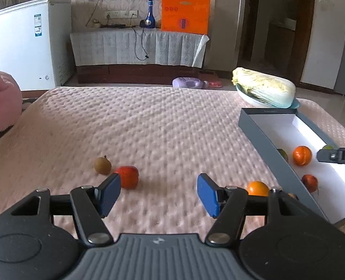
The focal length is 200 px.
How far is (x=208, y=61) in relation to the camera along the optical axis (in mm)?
2100

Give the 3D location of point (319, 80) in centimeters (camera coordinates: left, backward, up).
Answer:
(-214.1, -229.3, 81.0)

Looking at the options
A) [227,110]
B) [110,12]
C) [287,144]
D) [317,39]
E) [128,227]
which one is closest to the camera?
[128,227]

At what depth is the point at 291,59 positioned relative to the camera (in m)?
2.34

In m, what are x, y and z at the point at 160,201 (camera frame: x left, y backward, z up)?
(0.015, -0.261, -0.081)

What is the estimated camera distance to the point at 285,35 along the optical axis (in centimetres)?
248.9

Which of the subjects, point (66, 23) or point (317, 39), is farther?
point (317, 39)

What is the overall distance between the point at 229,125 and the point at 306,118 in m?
0.20

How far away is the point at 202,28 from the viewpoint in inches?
61.21

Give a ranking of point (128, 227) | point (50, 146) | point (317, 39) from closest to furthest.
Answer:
1. point (128, 227)
2. point (50, 146)
3. point (317, 39)

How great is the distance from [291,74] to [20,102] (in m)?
3.00

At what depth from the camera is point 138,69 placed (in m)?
1.72

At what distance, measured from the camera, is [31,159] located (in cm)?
28.6

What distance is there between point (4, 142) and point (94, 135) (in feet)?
0.64

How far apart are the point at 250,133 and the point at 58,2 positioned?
184.9 centimetres

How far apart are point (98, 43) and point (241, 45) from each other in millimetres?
1523

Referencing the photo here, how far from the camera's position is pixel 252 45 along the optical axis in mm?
3031

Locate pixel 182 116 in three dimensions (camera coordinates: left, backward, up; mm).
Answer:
(-22, -449, 52)

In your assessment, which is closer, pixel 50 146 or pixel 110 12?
pixel 50 146

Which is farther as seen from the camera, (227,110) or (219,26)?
(219,26)

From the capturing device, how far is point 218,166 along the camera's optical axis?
327 mm

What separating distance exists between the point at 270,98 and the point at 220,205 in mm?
505

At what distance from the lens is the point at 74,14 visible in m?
1.67
